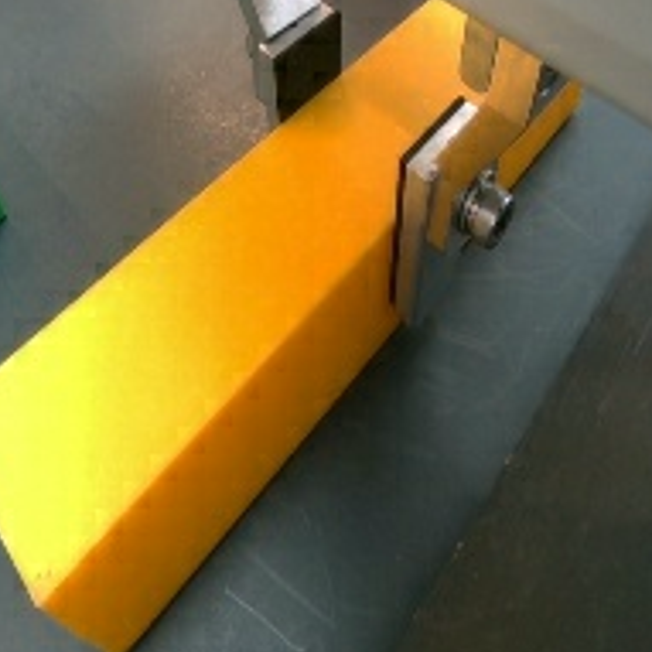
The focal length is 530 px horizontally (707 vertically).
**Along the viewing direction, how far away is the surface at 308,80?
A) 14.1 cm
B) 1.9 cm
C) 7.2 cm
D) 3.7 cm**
A) 14.1 cm

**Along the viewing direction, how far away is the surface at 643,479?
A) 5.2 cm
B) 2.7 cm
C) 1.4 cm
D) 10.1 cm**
D) 10.1 cm

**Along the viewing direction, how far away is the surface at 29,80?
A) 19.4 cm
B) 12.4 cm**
A) 19.4 cm

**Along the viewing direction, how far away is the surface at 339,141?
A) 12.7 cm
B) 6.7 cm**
A) 12.7 cm

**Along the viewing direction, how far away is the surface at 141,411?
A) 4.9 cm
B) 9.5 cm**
B) 9.5 cm

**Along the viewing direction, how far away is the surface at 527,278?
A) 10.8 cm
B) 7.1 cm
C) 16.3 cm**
C) 16.3 cm

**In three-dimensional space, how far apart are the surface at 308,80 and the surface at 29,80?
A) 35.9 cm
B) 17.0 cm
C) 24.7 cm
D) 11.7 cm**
D) 11.7 cm

